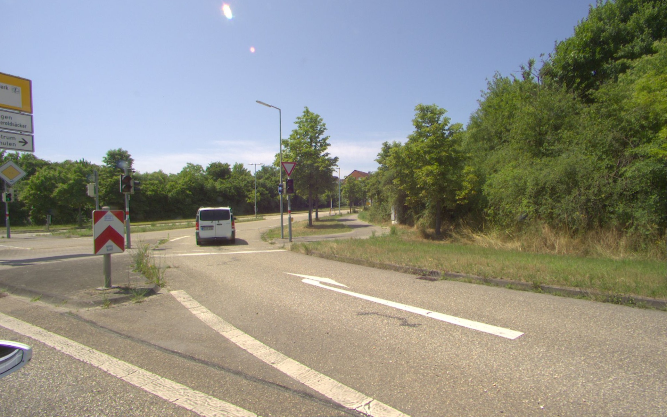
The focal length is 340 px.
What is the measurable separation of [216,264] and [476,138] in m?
19.8

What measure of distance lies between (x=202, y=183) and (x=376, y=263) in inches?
2457

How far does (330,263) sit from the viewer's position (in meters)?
10.3

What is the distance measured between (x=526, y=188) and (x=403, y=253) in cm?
689

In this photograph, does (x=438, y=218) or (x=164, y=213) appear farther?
(x=164, y=213)

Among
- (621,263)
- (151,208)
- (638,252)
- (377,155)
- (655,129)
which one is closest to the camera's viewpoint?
(621,263)

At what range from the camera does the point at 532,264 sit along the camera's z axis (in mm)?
8400

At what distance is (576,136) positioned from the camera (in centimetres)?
1413

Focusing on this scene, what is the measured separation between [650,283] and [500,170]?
493 inches

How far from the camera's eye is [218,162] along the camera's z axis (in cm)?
7759

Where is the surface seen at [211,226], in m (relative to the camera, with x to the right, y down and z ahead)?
(-5.84, 0.55, 16.19)

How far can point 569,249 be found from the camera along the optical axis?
38.9 feet

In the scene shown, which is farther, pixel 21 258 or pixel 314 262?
pixel 21 258

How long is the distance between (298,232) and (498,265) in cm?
1622

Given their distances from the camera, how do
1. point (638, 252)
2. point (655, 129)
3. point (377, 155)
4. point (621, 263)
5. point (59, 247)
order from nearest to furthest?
1. point (621, 263)
2. point (638, 252)
3. point (655, 129)
4. point (59, 247)
5. point (377, 155)

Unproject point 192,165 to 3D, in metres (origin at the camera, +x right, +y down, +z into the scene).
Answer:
(-27.77, -9.26, 66.84)

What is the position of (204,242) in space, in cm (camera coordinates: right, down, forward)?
(-687, 142, 1816)

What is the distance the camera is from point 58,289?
634 cm

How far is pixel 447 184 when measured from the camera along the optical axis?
16176mm

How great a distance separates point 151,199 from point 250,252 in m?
51.1

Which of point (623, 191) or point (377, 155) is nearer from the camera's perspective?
point (623, 191)

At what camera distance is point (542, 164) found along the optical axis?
13500 mm

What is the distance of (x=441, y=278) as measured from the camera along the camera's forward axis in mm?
8006
